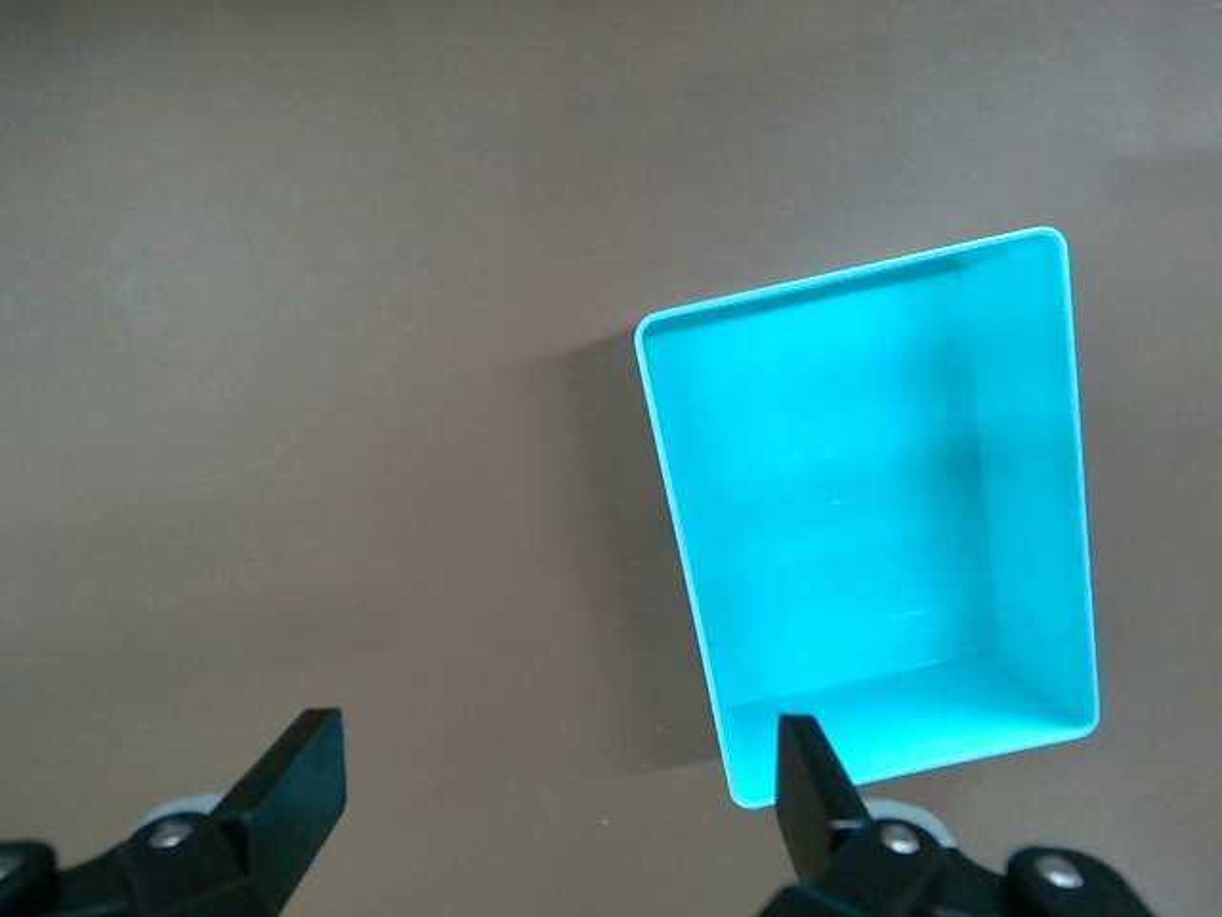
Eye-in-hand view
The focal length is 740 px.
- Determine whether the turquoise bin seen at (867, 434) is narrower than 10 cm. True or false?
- False
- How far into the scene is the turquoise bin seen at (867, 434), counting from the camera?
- 52.0 cm
